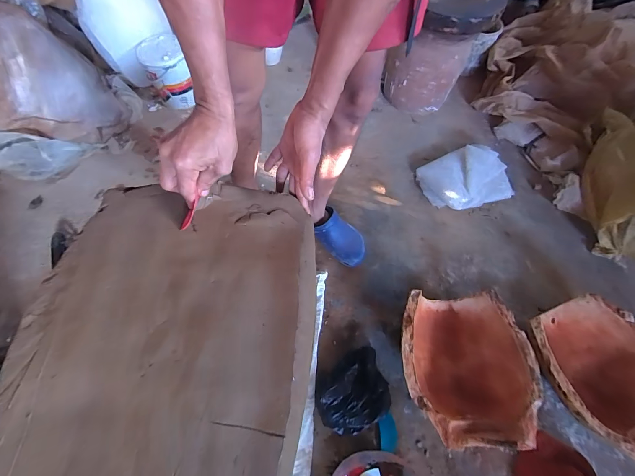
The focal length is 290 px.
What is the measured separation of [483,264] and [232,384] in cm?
85.7

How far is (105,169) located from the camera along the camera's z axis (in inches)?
42.49

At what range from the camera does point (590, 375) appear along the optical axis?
0.769m

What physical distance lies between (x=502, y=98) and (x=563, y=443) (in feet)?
3.801

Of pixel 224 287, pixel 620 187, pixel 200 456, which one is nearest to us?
pixel 200 456

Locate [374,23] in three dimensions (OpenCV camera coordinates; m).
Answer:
(0.065, -0.242, 0.325)

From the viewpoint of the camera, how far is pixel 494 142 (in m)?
1.138

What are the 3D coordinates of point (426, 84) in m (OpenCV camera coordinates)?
(0.419, -0.588, 1.097)

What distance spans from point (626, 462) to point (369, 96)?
104.1cm

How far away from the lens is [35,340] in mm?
349

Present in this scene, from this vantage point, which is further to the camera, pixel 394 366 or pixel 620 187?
pixel 620 187

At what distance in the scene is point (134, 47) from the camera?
107.7cm

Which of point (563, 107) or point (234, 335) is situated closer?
point (234, 335)

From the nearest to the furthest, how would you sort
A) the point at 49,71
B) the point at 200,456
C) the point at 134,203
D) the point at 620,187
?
the point at 200,456 < the point at 134,203 < the point at 620,187 < the point at 49,71

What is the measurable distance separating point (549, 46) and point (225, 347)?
148.8 cm

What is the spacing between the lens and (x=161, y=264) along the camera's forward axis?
0.399 meters

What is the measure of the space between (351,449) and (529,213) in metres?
0.963

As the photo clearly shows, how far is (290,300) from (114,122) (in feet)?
3.840

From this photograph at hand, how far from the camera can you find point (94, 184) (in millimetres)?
1047

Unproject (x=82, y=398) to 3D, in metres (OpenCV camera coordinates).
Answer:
(-0.260, 0.178, 0.325)

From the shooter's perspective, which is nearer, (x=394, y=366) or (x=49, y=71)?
(x=394, y=366)

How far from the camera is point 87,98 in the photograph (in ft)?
3.360

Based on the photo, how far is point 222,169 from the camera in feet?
1.288
